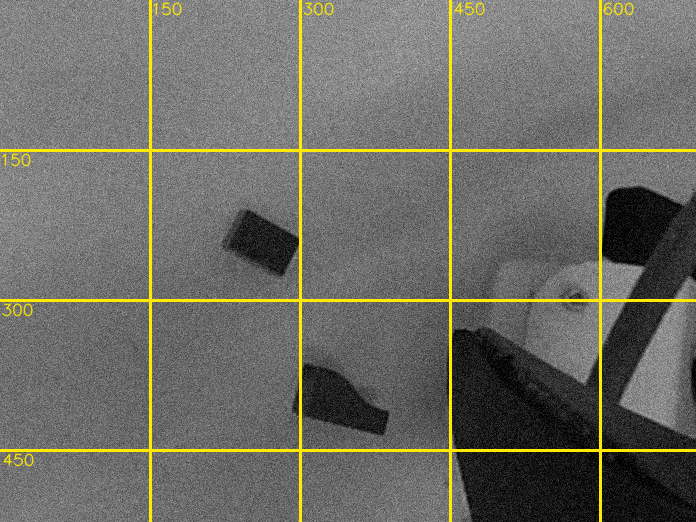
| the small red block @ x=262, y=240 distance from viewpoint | 14 inches |
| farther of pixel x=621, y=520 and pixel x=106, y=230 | pixel x=106, y=230 |
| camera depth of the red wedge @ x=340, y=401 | 14 inches |
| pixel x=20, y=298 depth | 13 inches |
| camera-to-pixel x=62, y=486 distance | 13 inches |
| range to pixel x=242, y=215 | 14 inches |
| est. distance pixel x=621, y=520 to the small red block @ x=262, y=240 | 10 inches |
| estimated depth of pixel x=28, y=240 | 13 inches |
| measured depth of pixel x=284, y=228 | 14 inches |
